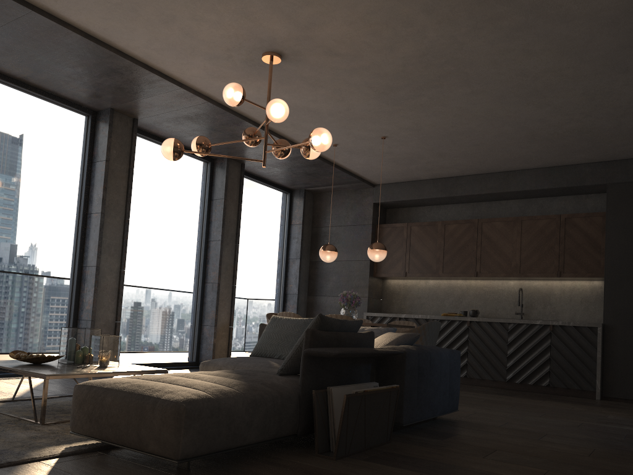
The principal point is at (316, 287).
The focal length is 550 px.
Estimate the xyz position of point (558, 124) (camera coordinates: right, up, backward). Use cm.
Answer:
(265, 178, -597)

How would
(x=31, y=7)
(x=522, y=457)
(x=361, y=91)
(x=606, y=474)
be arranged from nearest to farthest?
(x=606, y=474) → (x=522, y=457) → (x=31, y=7) → (x=361, y=91)

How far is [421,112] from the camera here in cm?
588

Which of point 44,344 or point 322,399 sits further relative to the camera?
point 44,344

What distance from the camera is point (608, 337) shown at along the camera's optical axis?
6.85 meters

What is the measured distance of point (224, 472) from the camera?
255 centimetres

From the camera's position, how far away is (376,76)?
5095 millimetres

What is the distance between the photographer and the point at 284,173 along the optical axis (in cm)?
844

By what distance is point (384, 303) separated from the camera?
919cm

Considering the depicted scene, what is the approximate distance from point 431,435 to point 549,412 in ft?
7.01

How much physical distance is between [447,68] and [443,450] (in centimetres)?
334

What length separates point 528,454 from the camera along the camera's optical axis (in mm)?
3346

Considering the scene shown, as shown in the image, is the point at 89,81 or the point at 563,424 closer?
the point at 563,424

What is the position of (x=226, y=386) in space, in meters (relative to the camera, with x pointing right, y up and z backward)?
(-0.47, -0.52, -2.85)

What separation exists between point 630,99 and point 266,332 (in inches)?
163

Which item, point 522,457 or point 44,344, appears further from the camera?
point 44,344

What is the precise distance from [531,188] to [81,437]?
662 centimetres

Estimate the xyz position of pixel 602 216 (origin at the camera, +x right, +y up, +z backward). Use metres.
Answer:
(3.75, 0.93, -7.16)

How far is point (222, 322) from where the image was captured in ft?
25.5

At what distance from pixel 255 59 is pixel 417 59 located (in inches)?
56.7

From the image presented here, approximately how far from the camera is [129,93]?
18.8 feet

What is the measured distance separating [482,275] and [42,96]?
19.8ft

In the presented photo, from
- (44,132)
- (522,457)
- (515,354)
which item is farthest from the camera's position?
(515,354)
